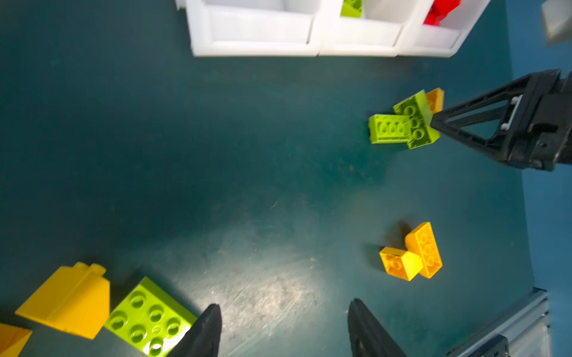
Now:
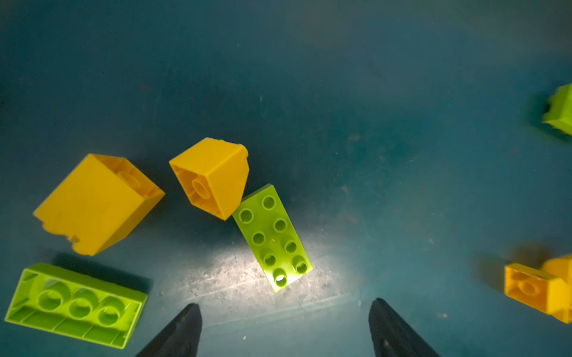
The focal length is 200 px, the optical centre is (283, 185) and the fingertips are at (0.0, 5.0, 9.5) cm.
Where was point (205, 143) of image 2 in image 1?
[55, 276]
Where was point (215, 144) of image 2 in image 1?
[65, 275]
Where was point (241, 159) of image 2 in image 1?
[95, 279]
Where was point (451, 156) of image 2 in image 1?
[306, 190]
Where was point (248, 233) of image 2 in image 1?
[126, 337]
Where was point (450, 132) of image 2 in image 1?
[297, 173]
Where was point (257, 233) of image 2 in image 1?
[134, 334]
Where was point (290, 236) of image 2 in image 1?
[172, 319]
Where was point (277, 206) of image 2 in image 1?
[147, 301]
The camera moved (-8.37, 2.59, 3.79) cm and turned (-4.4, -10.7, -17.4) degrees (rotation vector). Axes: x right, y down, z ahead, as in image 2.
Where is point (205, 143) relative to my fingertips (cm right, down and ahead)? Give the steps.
Match in image 1: (55, 276)
Lens distortion: small
Without the rotation = (55, 276) rotated by (4.4, 10.7, 17.4) degrees = (118, 191)
Shift in x = 118 − 205 = -87 px
Pixels from centre = 118 − 283 = -165 px
Depth = (focal length × move right − pixels from centre × move ahead) ÷ shift = (200 × (-8.37) − (-165) × 3.79) ÷ (-87) = (-1674 − (-625.35)) ÷ (-87) = -1048.65 ÷ (-87) = 12.1 cm
Right of the camera = (x − centre x) × depth ÷ focal length = (205 − 283) × 12.1 ÷ 200 = -4.7 cm
Down from the camera = (y − centre y) × depth ÷ focal length = (143 − 185) × 12.1 ÷ 200 = -2.5 cm
From the fingertips = (right, down, depth) − fingertips = (-4.7, -2.5, 12.1) − (0.0, 5.0, 9.5) = (-4.7, -7.5, 2.6) cm
Between the fingers? no
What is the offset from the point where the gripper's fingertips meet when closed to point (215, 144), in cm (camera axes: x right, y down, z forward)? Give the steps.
Match in image 1: (65, 275)
Lens distortion: small
Without the rotation = (65, 275) rotated by (4.4, 10.7, 17.4) degrees = (125, 193)
Shift in x = 125 − 215 = -90 px
Pixels from centre = 125 − 283 = -158 px
Depth = (focal length × move right − pixels from centre × move ahead) ÷ shift = (200 × (-8.37) − (-158) × 3.79) ÷ (-90) = (-1674 − (-598.82)) ÷ (-90) = -1075.18 ÷ (-90) = 11.9 cm
Right of the camera = (x − centre x) × depth ÷ focal length = (215 − 283) × 11.9 ÷ 200 = -4.0 cm
Down from the camera = (y − centre y) × depth ÷ focal length = (144 − 185) × 11.9 ÷ 200 = -2.4 cm
From the fingertips = (right, down, depth) − fingertips = (-4.0, -2.4, 11.9) − (0.0, 5.0, 9.5) = (-4.0, -7.4, 2.4) cm
Between the fingers? no
